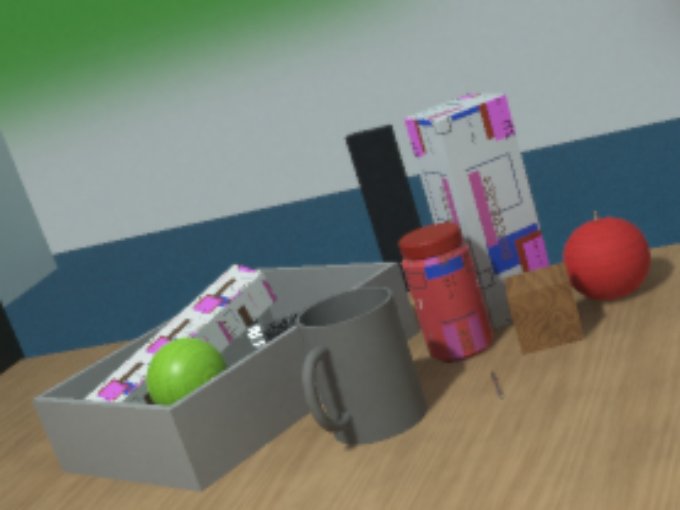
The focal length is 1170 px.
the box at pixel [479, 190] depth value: 1053mm
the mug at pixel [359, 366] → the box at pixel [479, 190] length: 234mm
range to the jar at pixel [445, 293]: 1010mm
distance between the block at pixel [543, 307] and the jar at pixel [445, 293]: 86mm
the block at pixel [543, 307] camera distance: 988mm
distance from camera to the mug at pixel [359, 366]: 905mm
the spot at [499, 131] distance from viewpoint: 1053mm
